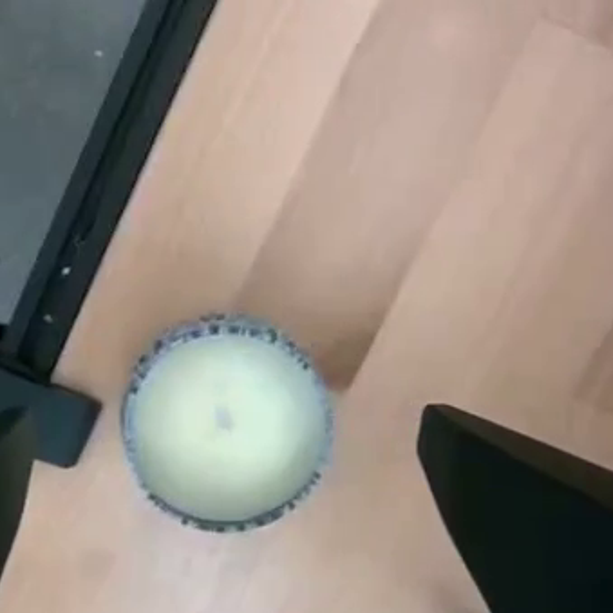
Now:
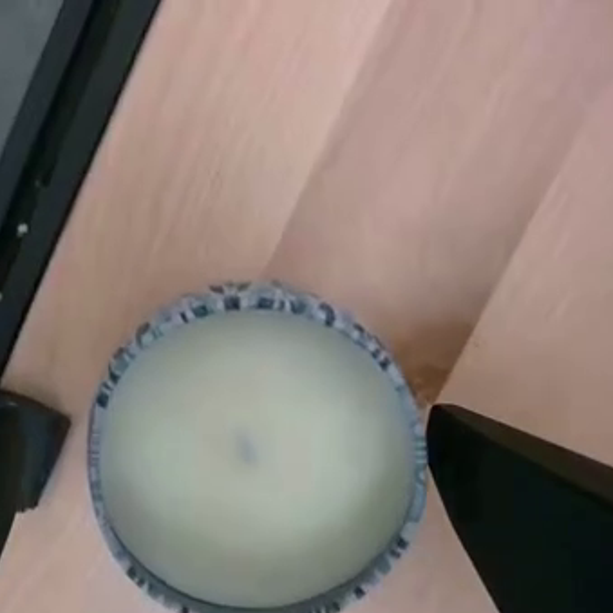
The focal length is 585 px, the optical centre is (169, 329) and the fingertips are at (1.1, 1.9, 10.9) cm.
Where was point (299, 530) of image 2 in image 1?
[257, 471]
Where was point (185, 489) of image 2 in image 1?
[186, 445]
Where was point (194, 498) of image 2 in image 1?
[192, 451]
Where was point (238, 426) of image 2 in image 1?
[219, 407]
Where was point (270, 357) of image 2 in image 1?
[237, 364]
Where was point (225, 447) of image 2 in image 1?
[211, 420]
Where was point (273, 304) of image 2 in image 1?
[239, 330]
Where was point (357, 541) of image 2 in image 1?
[291, 475]
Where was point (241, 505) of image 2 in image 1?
[221, 456]
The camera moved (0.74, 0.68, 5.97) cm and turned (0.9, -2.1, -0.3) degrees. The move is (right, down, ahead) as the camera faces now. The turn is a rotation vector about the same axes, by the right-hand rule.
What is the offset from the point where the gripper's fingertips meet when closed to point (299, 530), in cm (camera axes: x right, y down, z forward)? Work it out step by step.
Same point in image 1: (257, 471)
Lens distortion: small
Corrected for the turn = (257, 471) rotated by (-0.9, 2.1, 0.3) degrees = (279, 482)
Disparity in y = 482 − 530 = -48 px
Pixels from centre = 482 − 329 = 153 px
Depth = (focal length × move down − pixels from centre × move ahead) ÷ disparity = (585 × 0.68 − 153 × 5.97) ÷ (-48) = (397.8 − 913.41) ÷ (-48) = -515.61 ÷ (-48) = 10.7 cm
Right of the camera = (x − centre x) × depth ÷ focal length = (299 − 169) × 10.7 ÷ 585 = 2.4 cm
Down from the camera = (y − centre y) × depth ÷ focal length = (530 − 329) × 10.7 ÷ 585 = 3.7 cm
From the fingertips = (right, down, depth) − fingertips = (2.4, 3.7, 10.7) − (1.1, 1.9, 10.9) = (1.3, 1.8, -0.2) cm
Is that point where the fingertips would close? maybe
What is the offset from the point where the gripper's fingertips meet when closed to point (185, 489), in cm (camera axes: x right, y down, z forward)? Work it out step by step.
Same point in image 1: (186, 445)
Lens distortion: small
Corrected for the turn = (186, 445) rotated by (-0.9, 2.1, 0.3) degrees = (207, 455)
Disparity in y = 455 − 489 = -34 px
Pixels from centre = 455 − 329 = 126 px
Depth = (focal length × move down − pixels from centre × move ahead) ÷ disparity = (585 × 0.68 − 126 × 5.97) ÷ (-34) = (397.8 − 752.22) ÷ (-34) = -354.42 ÷ (-34) = 10.4 cm
Right of the camera = (x − centre x) × depth ÷ focal length = (185 − 169) × 10.4 ÷ 585 = 0.3 cm
Down from the camera = (y − centre y) × depth ÷ focal length = (489 − 329) × 10.4 ÷ 585 = 2.8 cm
From the fingertips = (right, down, depth) − fingertips = (0.3, 2.8, 10.4) − (1.1, 1.9, 10.9) = (-0.8, 0.9, -0.5) cm
Is that point where the fingertips would close? yes
